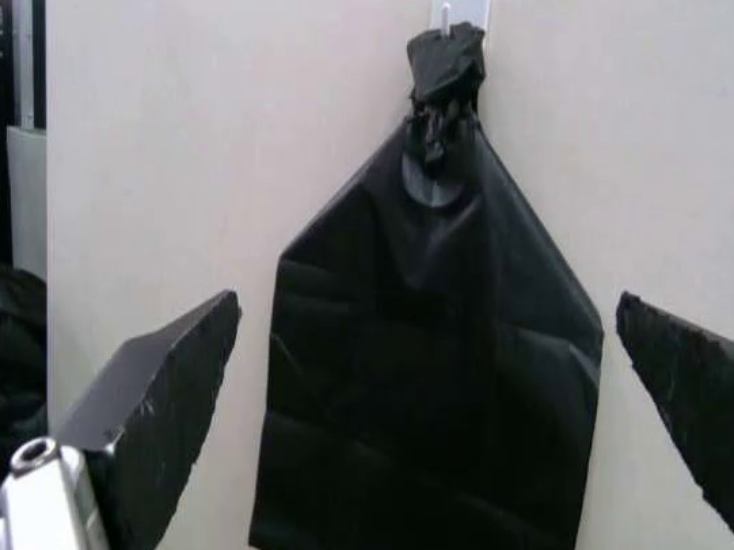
Tell me which of the spot at pixel (x=106, y=39) and the black sheet at (x=430, y=403) is more distant from the lens.
Answer:
The spot at pixel (x=106, y=39).
Give the depth of the spot at pixel (x=523, y=161) relative to the camera.
Answer:
36.6 cm.
What's the z-distance of the spot at pixel (x=558, y=222) from the camera?
Answer:
35.5 cm.
